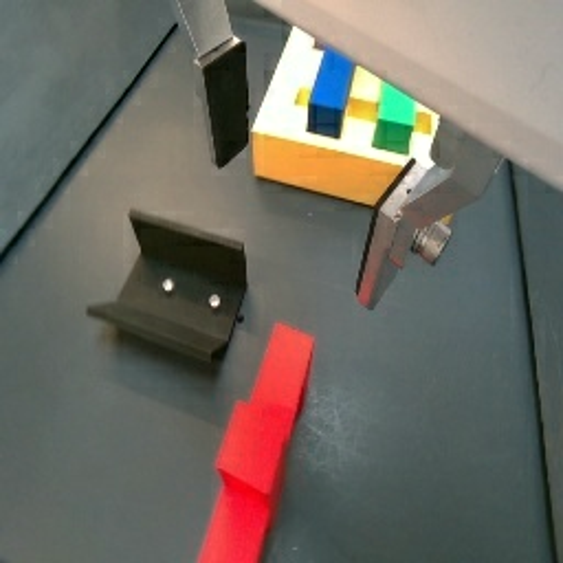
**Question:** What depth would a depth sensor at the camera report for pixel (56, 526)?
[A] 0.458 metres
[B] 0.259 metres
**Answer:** B

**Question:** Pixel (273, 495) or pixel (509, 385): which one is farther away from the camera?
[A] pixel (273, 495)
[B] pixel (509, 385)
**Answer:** B

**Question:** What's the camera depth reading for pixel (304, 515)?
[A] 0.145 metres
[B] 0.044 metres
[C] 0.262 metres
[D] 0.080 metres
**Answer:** C

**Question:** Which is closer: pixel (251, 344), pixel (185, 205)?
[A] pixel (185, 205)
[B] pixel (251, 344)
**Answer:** B

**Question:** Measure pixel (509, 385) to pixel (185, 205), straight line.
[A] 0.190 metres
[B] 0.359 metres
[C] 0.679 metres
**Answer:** B

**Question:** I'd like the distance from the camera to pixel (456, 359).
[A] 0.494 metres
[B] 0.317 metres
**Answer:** B

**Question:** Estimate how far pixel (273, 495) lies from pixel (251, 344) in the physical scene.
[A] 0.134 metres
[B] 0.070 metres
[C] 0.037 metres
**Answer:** A

